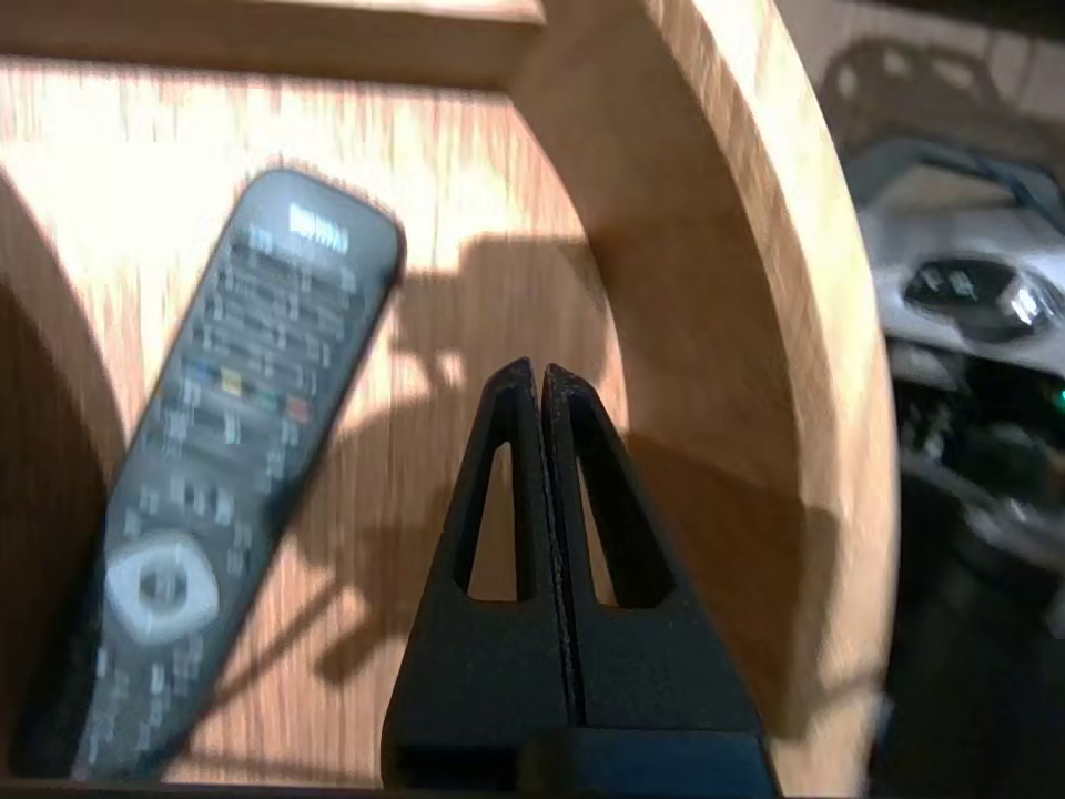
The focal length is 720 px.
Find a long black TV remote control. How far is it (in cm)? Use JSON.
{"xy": [307, 256], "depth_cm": 21.7}
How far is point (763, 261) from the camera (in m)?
0.133
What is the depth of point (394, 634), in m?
0.254
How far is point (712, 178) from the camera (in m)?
0.138
